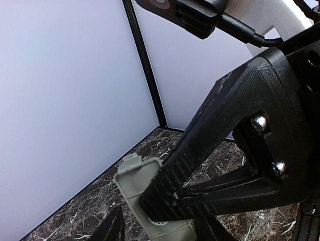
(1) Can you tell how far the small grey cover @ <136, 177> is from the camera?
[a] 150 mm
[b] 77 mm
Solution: b
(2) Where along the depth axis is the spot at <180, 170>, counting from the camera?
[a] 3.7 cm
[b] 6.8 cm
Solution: b
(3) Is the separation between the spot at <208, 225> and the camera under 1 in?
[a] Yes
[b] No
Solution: b
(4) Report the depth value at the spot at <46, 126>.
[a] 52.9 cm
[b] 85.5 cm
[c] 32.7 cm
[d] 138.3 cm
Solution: a
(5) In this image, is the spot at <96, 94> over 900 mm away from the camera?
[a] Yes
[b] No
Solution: b
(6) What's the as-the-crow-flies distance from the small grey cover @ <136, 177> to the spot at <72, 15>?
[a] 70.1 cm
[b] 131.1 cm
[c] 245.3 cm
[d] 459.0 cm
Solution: a
